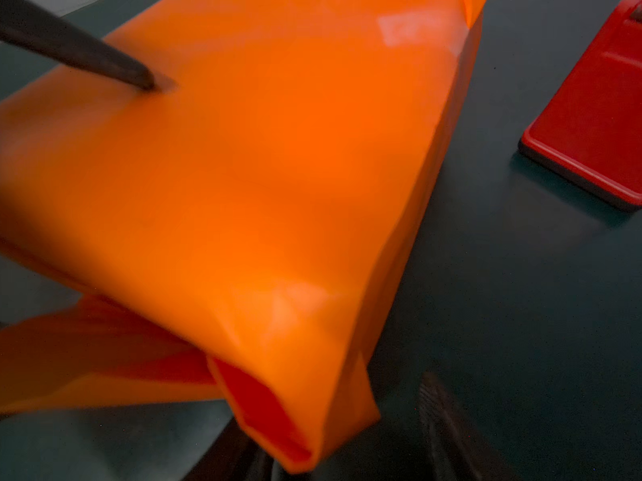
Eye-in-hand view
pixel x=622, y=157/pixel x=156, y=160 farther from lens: pixel x=622, y=157
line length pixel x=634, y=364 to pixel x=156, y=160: 7 in
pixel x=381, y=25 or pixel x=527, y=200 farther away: pixel x=527, y=200
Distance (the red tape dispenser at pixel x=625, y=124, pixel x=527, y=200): 2 in
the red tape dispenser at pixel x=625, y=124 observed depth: 4 in
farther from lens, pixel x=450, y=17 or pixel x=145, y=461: pixel x=145, y=461
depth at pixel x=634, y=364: 4 in
